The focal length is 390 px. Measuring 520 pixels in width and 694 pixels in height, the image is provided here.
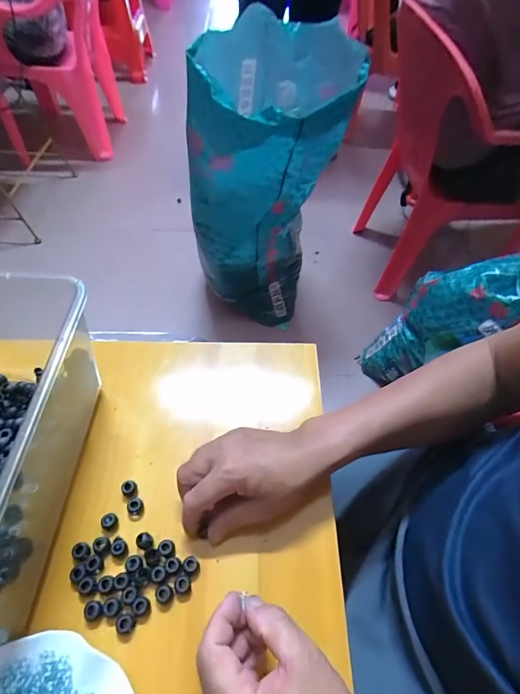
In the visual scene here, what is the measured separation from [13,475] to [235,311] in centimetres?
89.4

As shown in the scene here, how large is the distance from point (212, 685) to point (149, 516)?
16.5 cm

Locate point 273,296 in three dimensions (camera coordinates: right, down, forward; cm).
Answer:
(3.8, -13.6, 111.4)

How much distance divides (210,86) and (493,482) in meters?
0.744

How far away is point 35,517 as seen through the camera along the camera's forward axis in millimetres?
372

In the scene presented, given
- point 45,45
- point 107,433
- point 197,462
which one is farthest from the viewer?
point 45,45

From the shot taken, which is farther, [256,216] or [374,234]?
[374,234]

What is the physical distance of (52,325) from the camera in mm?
1863

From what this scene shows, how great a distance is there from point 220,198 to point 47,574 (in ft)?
2.399

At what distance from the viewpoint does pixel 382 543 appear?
1.403ft

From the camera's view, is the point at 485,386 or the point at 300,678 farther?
the point at 485,386

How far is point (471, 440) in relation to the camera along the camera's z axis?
0.458m

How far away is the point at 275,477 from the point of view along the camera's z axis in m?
0.331

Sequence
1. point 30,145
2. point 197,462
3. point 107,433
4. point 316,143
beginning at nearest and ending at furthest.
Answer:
point 197,462
point 107,433
point 316,143
point 30,145

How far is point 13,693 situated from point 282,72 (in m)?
1.071

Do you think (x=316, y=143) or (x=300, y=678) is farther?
(x=316, y=143)

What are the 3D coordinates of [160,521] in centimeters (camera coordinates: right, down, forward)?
(-9.5, 16.8, 36.1)

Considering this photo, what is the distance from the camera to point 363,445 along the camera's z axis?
1.163 ft

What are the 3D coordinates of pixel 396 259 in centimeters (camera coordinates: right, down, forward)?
(37.9, -23.8, 113.1)

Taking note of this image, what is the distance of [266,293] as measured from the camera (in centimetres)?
109.3

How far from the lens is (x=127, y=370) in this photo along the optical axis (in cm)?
46.4

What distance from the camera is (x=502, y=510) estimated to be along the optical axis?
12.15 inches

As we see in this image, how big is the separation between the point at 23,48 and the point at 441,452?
1.696 m
